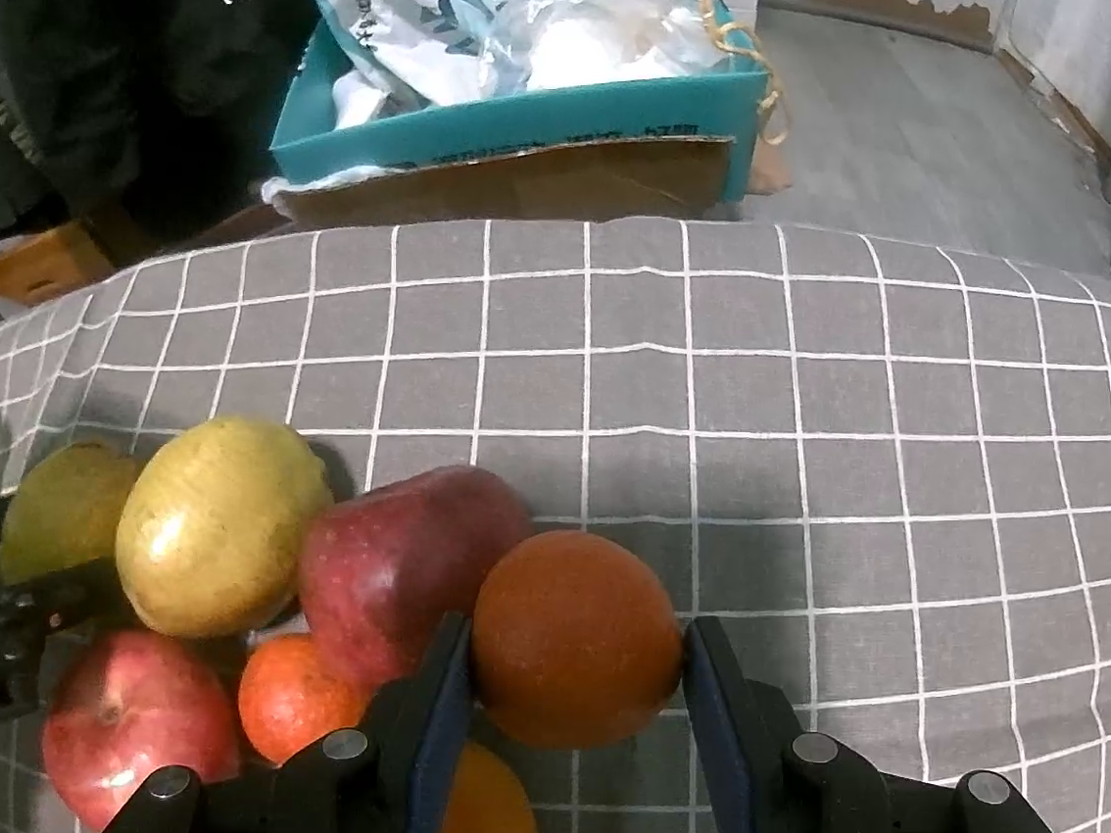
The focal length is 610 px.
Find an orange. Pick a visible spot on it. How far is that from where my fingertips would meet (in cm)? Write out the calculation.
Where the fingertips would meet: pixel (585, 648), depth ~ 12.9 cm
Orange: pixel (575, 642), depth ~ 10.1 cm
Forward = object depth - fingertip depth = 10.1 - 12.9 = -2.8 cm
Right of the fingertips ~ -0.2 cm
Down from the fingertips ~ -0.9 cm
Straight-line distance = sqrt(forward**2 + right**2 + down**2) = sqrt((-2.8)**2 + (-0.2)**2 + (-0.9)**2) = 2.9 cm
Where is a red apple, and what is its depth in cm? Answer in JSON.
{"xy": [407, 553], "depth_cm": 14.1}
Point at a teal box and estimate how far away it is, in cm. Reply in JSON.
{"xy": [722, 102], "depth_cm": 34.6}
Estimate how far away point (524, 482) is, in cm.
21.6
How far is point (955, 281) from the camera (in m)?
0.212
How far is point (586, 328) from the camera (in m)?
0.227
